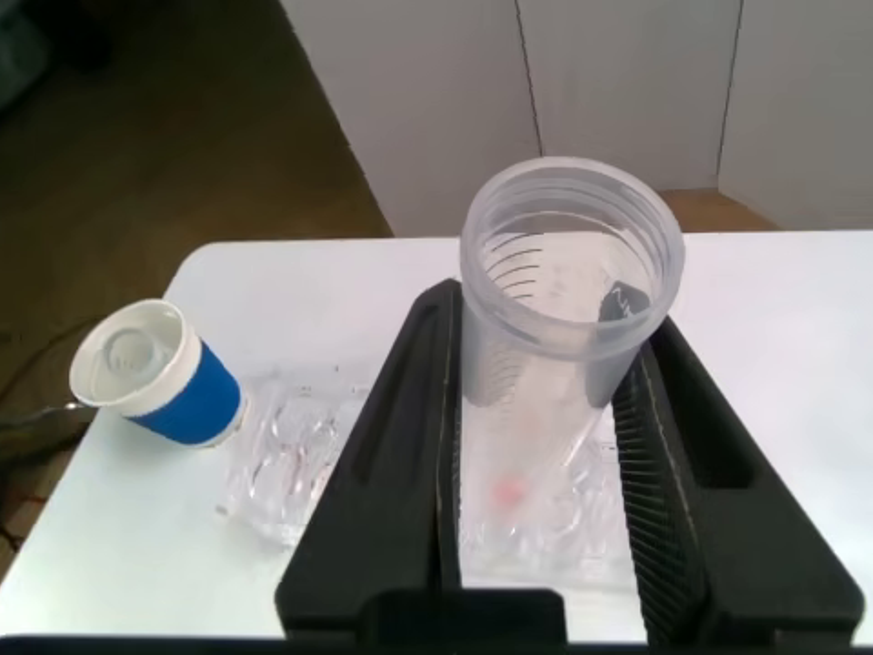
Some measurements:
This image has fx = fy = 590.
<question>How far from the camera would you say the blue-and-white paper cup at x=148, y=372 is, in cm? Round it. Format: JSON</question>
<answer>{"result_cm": 36}</answer>
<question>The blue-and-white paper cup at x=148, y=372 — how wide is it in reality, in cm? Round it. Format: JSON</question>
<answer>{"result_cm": 7}</answer>
